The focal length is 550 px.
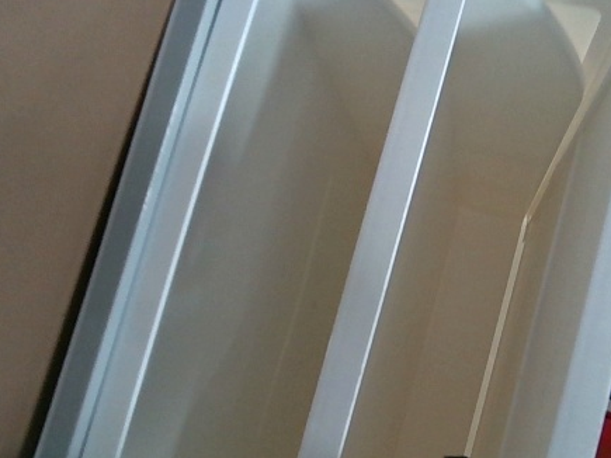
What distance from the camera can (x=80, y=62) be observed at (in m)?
0.159

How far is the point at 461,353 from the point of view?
44.6 cm

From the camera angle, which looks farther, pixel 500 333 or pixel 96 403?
pixel 500 333

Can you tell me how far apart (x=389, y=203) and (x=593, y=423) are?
0.082 metres

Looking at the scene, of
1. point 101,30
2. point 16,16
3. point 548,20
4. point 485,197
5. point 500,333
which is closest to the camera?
point 16,16

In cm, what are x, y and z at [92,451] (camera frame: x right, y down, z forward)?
(-6.5, 6.8, 16.7)

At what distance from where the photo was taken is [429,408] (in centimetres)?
44.4

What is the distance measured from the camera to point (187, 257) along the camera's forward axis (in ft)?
0.610

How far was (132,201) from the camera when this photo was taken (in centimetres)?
17.6

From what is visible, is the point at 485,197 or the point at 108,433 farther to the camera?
the point at 485,197

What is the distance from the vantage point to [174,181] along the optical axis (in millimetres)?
178

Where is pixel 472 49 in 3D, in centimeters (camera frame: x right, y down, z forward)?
(6.7, -7.1, 21.7)

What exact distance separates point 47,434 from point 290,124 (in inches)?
5.81

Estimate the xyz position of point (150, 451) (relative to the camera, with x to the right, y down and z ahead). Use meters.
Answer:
(-0.053, 0.077, 0.188)

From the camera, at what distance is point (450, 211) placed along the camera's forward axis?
412 millimetres

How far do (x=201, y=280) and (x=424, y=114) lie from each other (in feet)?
0.318

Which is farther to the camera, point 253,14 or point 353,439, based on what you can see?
point 253,14

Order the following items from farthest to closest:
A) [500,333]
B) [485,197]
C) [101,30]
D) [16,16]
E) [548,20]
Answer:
[500,333] > [485,197] > [548,20] > [101,30] > [16,16]

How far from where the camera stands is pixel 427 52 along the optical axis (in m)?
0.168

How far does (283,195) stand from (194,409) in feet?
0.326

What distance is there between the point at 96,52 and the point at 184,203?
4.8cm

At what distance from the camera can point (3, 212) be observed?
147 mm

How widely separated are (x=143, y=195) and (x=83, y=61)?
0.041 metres
